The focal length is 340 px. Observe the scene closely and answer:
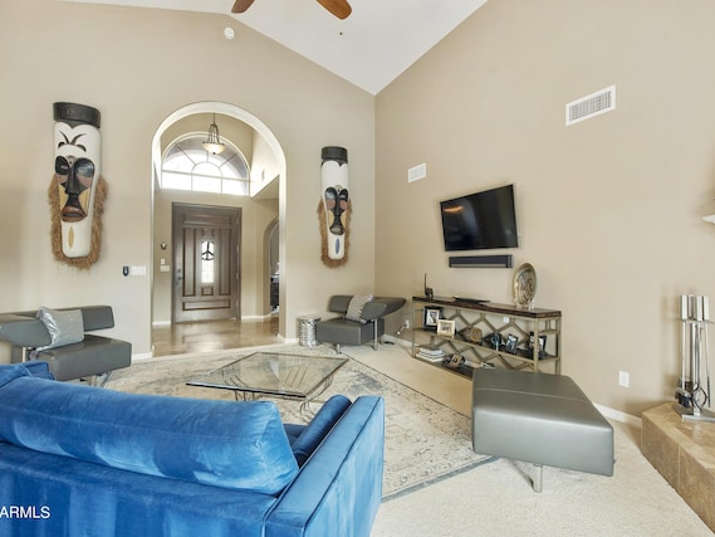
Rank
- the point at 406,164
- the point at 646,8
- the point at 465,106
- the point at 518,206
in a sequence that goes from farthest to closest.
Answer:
the point at 406,164
the point at 465,106
the point at 518,206
the point at 646,8

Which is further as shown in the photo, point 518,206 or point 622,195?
point 518,206

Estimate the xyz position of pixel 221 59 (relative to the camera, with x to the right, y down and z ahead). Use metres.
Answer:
(-1.87, -2.89, 4.70)

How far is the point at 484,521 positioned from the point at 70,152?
501 centimetres

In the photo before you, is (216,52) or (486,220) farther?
(216,52)

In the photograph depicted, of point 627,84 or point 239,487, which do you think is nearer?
point 239,487

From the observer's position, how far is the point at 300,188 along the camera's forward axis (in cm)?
522

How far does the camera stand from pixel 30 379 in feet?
3.55

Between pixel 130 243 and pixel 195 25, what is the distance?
9.91ft

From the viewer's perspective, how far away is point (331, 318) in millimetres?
5237

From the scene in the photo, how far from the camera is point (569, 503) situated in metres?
1.68

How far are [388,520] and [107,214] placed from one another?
442cm

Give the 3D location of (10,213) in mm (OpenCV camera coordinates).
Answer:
(-3763, -600, 3720)

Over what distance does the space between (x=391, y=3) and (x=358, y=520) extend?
496 centimetres

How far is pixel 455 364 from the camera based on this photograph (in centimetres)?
390

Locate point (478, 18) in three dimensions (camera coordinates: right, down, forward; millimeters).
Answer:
(1386, -2867, 3854)

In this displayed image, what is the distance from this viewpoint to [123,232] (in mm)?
4165

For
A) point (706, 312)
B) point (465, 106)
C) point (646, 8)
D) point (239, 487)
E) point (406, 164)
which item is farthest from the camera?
point (406, 164)

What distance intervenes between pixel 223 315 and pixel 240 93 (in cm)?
453

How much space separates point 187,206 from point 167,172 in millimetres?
745

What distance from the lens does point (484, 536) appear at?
148 cm

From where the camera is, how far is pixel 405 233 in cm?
510

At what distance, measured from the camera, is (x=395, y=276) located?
5.29m
